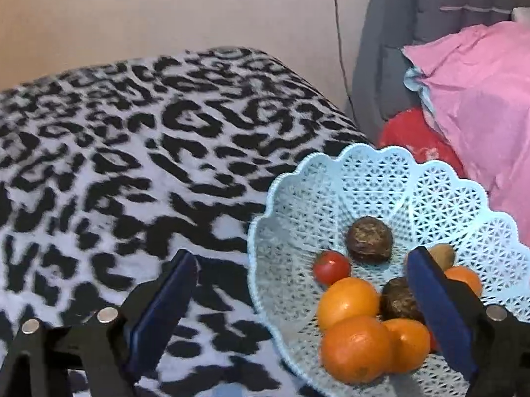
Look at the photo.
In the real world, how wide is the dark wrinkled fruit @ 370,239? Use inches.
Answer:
Roughly 1.5 in.
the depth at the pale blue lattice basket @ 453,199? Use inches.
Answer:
Roughly 9.8 in.
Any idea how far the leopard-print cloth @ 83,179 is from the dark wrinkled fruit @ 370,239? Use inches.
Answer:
Roughly 10.2 in.
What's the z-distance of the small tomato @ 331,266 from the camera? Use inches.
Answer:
Roughly 7.8 in.
